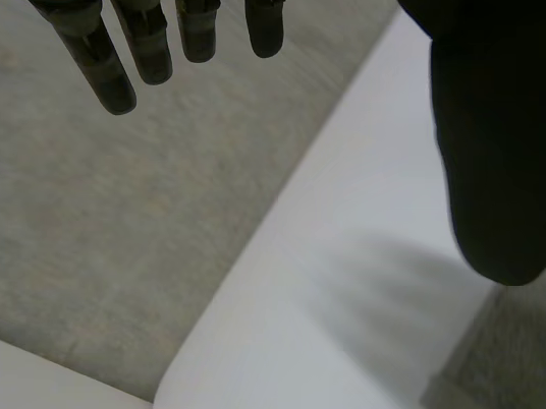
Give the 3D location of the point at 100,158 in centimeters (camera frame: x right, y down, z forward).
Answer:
(-23.5, -6.3, 54.8)

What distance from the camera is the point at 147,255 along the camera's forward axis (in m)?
0.582

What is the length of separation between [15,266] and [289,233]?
1.209 feet

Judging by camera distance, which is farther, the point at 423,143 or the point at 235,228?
the point at 235,228

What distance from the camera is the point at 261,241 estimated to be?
58.4 centimetres

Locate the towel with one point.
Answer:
(533,384)

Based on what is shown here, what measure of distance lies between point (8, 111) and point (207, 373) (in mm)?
414

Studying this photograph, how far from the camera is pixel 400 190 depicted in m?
0.383

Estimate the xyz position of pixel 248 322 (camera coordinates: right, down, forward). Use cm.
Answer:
(-2.9, 13.9, 47.1)

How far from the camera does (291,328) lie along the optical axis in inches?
15.49

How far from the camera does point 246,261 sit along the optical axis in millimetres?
589

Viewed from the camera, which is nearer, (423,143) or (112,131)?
(423,143)

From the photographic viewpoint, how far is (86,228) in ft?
1.817

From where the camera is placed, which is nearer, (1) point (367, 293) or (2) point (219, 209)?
(1) point (367, 293)

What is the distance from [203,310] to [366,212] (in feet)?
1.070

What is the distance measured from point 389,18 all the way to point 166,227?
1.594ft

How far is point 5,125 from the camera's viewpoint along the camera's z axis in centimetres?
51.0

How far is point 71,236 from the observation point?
21.64 inches
